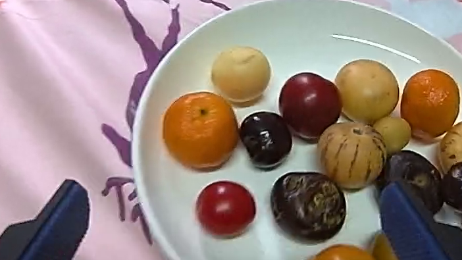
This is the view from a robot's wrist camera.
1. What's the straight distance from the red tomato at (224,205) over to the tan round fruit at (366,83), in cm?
12.3 cm
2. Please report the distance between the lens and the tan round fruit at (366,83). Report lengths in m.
0.255 m
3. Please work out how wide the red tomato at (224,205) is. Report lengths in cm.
3.1 cm
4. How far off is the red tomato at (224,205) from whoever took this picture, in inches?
7.9 in
